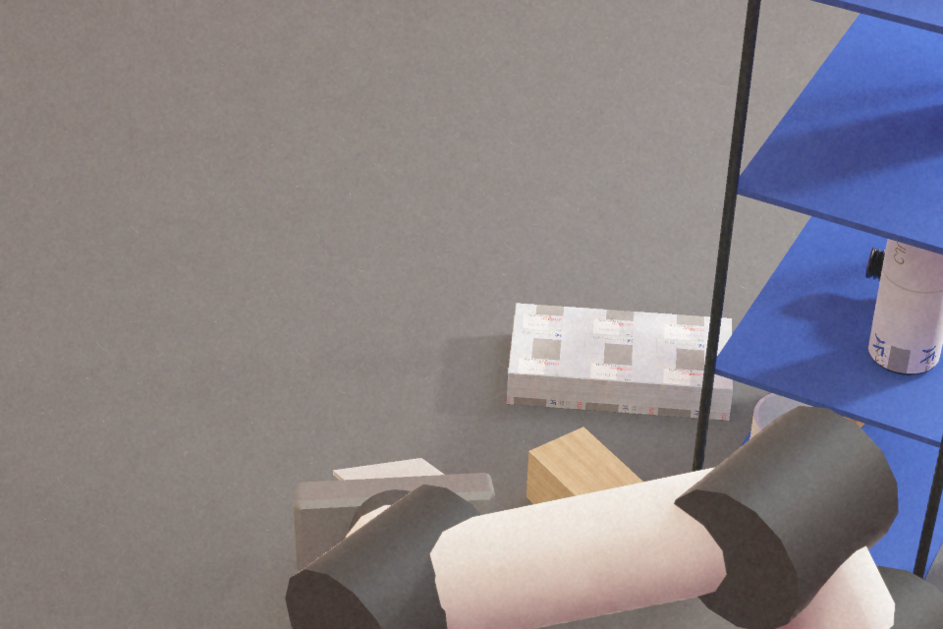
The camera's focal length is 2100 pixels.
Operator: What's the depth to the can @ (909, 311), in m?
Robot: 1.53 meters
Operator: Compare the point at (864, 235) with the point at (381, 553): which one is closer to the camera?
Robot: the point at (381, 553)
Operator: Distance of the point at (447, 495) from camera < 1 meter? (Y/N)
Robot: N
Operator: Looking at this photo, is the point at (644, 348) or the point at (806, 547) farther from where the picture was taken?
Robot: the point at (644, 348)
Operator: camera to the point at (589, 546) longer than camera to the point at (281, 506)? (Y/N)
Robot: N
